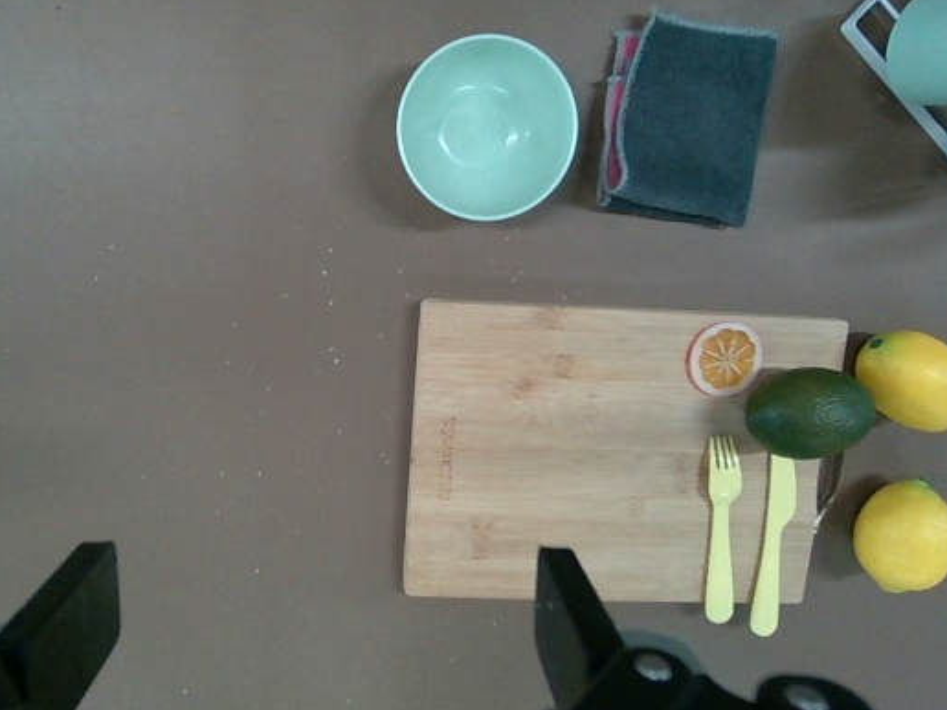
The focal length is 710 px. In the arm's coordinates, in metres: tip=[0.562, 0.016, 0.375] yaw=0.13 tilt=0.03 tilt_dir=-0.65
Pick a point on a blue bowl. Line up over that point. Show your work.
Blue bowl: pixel (489, 123)
Where the gripper would land: (349, 314)
Offset right in the image ~ 0.102 m
Offset up in the image ~ 0.138 m
Image right, in the arm's axes = (cos(yaw), sin(yaw)) = (cos(0.13), sin(0.13)) = (0.992, 0.130)
Image up, in the arm's axes = (-sin(yaw), cos(yaw)) = (-0.130, 0.992)
Move = offset right * image right + offset up * image up = 0.102 * (0.992, 0.130) + 0.138 * (-0.130, 0.992) = (0.083, 0.150) m
Target = tip + move = (0.562, 0.016) + (0.083, 0.150) = (0.645, 0.166) m
Distance to move = sqrt(0.083**2 + 0.150**2) = 0.171 m
Already lined up (within 0.02 m)? 0.171 >= 0.02, so no
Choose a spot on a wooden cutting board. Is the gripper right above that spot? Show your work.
Wooden cutting board: pixel (562, 421)
Where the gripper would land: (349, 314)
Offset right in the image ~ 0.162 m
Offset up in the image ~ -0.084 m
Image right, in the arm's axes = (cos(yaw), sin(yaw)) = (cos(0.13), sin(0.13)) = (0.992, 0.130)
Image up, in the arm's axes = (-sin(yaw), cos(yaw)) = (-0.130, 0.992)
Move = offset right * image right + offset up * image up = 0.162 * (0.992, 0.130) + (-0.084) * (-0.130, 0.992) = (0.172, -0.062) m
Target = tip + move = (0.562, 0.016) + (0.172, -0.062) = (0.734, -0.046) m
Distance to move = sqrt(0.172**2 + (-0.062)**2) = 0.183 m
Lined up (within 0.02 m)? 0.183 >= 0.02, so no
